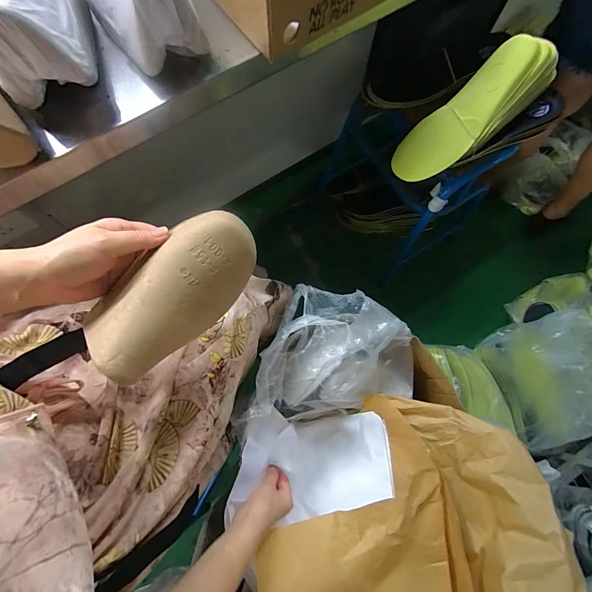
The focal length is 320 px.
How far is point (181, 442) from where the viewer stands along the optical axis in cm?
41.7

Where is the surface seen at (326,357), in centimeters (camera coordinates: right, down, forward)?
(5.6, 11.4, 60.4)

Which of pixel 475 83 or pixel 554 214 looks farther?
pixel 554 214

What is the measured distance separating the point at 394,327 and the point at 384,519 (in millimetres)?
287

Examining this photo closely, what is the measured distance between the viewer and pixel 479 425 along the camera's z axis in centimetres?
54.7

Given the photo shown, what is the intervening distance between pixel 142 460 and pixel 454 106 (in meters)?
0.750

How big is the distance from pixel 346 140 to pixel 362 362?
2.508 ft

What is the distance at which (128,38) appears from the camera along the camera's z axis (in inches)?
14.75

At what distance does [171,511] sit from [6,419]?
25.3 cm

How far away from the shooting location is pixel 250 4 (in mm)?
381

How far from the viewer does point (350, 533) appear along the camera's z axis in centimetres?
45.4

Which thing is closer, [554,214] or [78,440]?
[78,440]

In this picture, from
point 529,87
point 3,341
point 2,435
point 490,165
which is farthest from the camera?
point 490,165

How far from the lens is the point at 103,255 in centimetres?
28.9

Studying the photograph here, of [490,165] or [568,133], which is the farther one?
[568,133]

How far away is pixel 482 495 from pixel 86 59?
2.646 ft

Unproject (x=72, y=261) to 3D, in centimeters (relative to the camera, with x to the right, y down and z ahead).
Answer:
(-19.2, -3.0, 27.8)

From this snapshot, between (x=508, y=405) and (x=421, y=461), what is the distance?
0.488 m

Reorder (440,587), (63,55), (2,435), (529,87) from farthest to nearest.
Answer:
(529,87) > (440,587) > (63,55) > (2,435)

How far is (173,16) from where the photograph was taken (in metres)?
0.347

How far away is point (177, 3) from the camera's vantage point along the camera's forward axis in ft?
1.122

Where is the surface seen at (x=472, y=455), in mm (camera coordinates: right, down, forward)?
(297, 267, 544)

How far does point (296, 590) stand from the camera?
439mm
